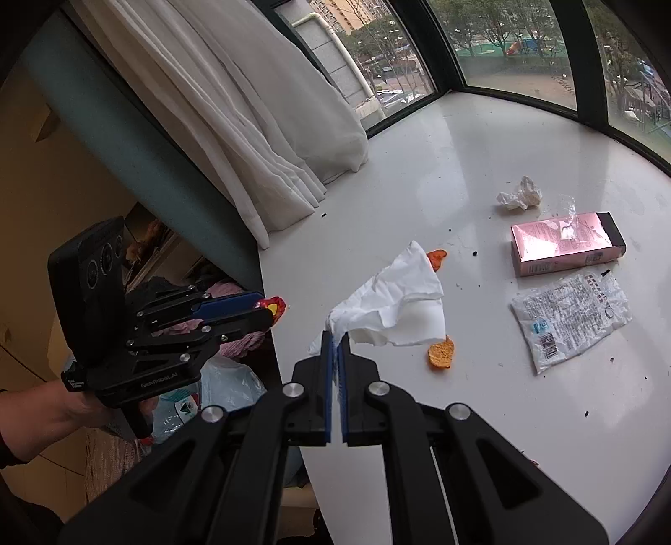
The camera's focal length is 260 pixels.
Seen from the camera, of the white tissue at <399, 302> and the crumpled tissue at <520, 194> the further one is the crumpled tissue.
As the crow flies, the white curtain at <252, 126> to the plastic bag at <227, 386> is 44.6 cm.
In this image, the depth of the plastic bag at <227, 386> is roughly 29.3 cm.
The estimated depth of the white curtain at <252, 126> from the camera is 41.1 cm.
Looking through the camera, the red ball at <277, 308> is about 19.0 cm away.
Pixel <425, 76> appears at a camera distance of 58.8 cm.
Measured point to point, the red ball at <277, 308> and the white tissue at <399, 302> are 10.4 cm apart.
